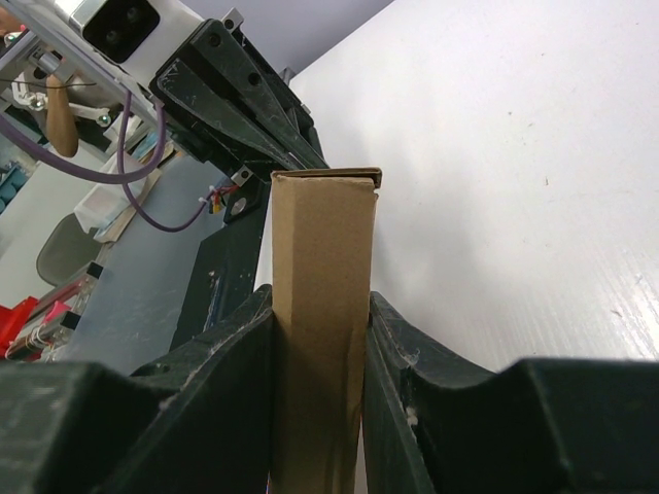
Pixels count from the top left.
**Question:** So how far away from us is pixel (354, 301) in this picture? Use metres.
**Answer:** 0.113

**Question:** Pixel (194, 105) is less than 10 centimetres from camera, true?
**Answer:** no

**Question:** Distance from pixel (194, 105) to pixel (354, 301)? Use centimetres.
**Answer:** 19.5

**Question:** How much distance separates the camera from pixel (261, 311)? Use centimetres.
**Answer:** 11.2

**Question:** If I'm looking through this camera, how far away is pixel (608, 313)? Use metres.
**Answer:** 0.217

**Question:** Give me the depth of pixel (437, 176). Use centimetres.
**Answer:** 36.3

